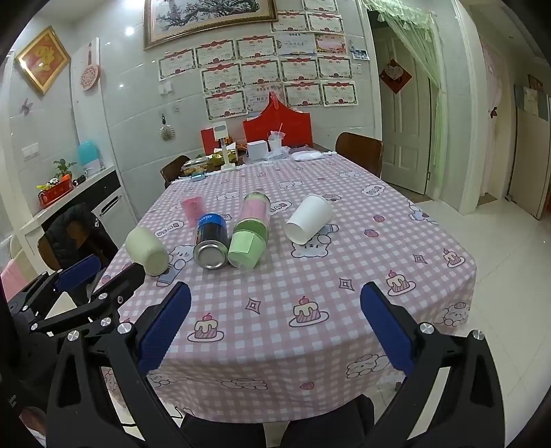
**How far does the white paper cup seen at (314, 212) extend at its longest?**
Maybe 4.2 inches.

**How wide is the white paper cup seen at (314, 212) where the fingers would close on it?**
2.3 inches, roughly.

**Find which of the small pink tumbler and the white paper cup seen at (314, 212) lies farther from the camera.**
The small pink tumbler is deeper.

